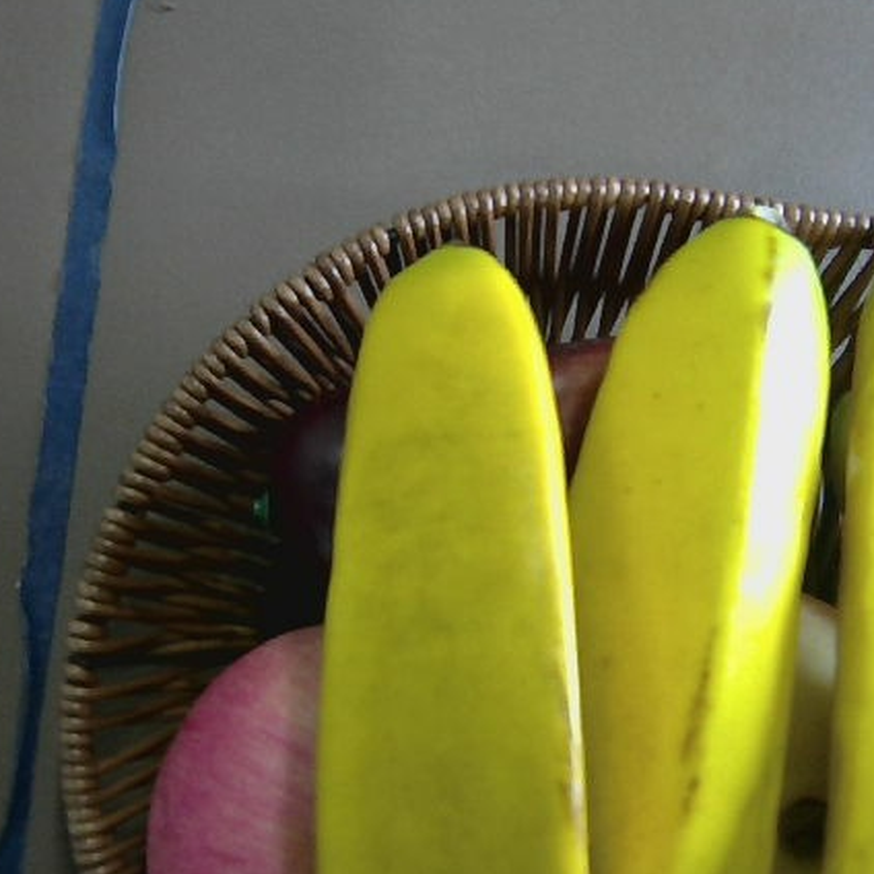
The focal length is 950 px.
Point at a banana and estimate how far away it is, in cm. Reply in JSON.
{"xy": [450, 839], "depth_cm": 13.2}
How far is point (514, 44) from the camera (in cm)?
25.5
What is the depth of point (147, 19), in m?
0.248
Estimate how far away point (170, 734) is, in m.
0.214
